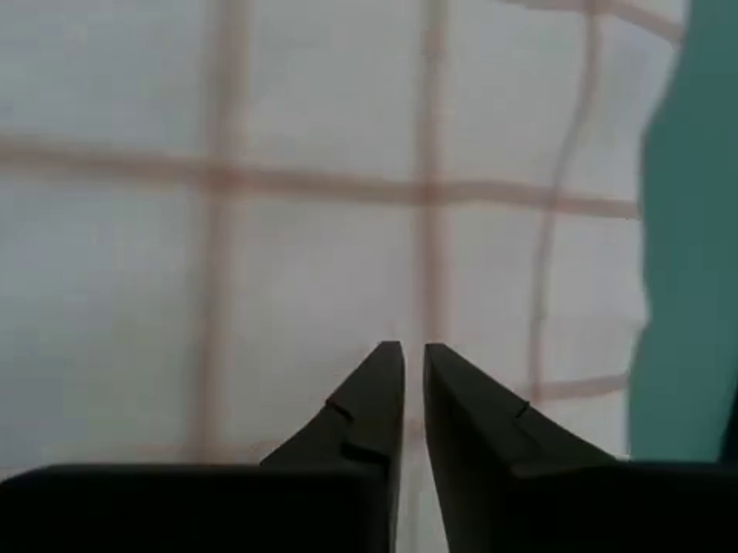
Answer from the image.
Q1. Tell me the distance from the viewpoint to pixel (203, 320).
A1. It's about 12.1 centimeters away.

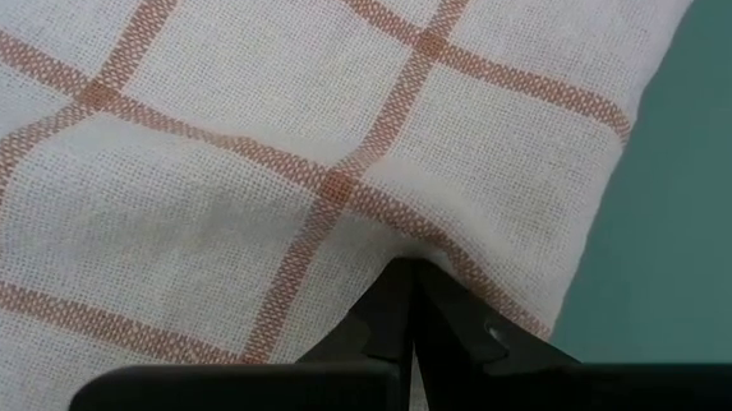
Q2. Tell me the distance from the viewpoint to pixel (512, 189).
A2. It's about 11.2 centimeters away.

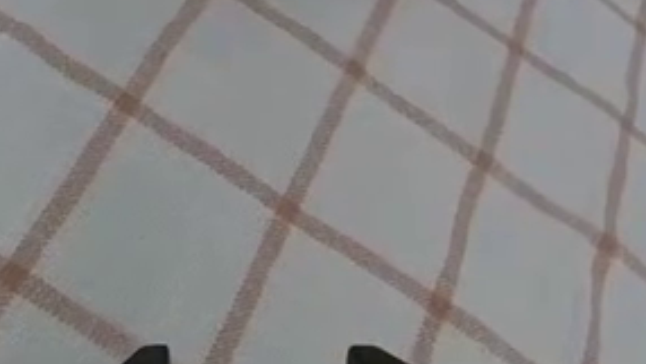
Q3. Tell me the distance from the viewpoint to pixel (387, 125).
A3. It's about 26.4 centimeters away.

